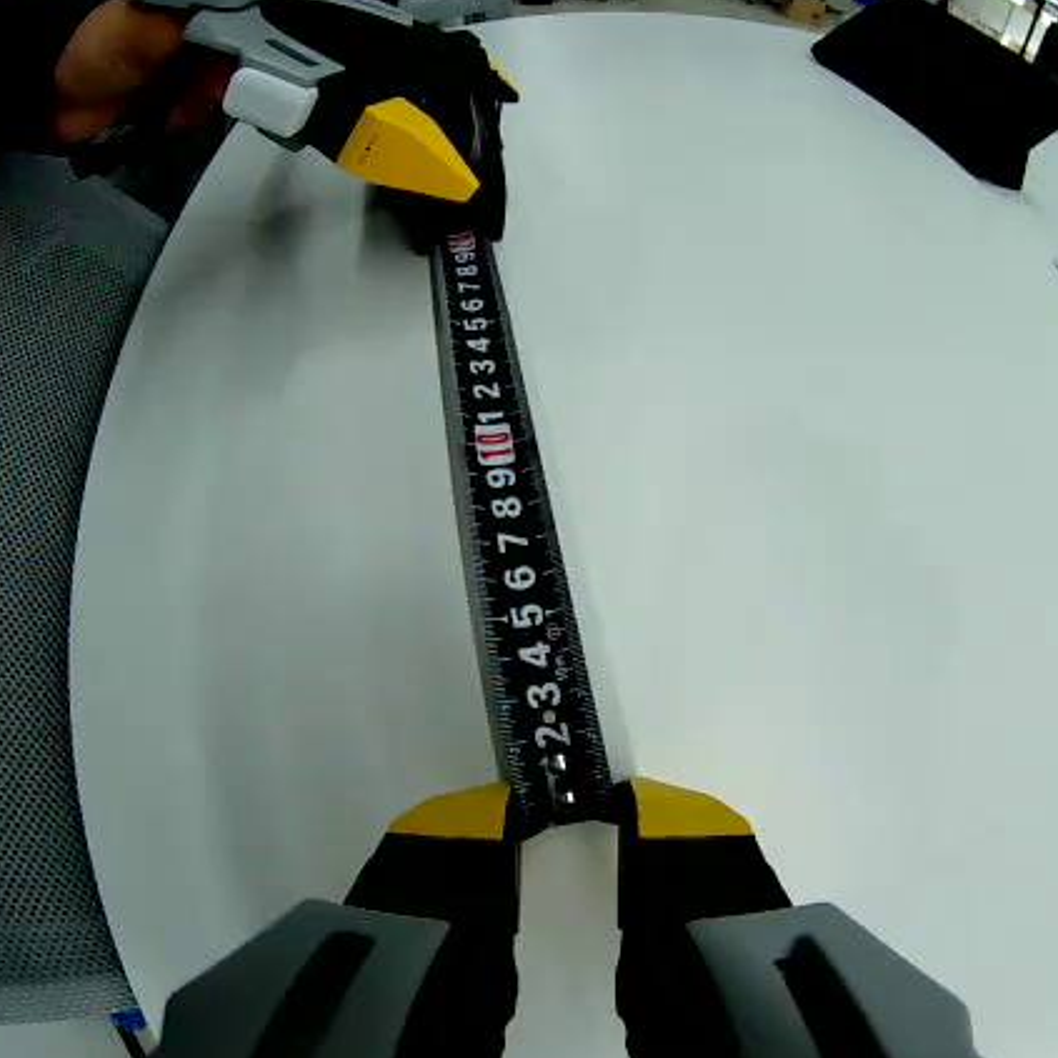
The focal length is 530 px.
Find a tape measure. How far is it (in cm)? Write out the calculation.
Position in the image: (529, 641)
Edges: (463, 540), (550, 521)
Size in the image = √((550 − 463)² + (540 − 521)²) = 89 px
Real size ≈ 2.2 cm
Depth = focal length × real size / size in the image = 530 × 2.2 / 89 = 13.1 cm
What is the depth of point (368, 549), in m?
0.15
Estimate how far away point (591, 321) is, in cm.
18.0
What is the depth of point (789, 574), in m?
0.15
